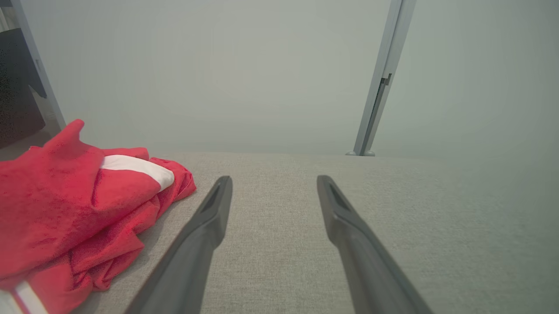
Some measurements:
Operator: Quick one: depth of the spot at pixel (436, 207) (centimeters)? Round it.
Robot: 30
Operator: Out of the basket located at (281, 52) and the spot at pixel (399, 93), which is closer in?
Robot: not in this picture
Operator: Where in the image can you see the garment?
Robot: (65, 209)
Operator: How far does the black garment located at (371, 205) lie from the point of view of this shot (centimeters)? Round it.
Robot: not in this picture
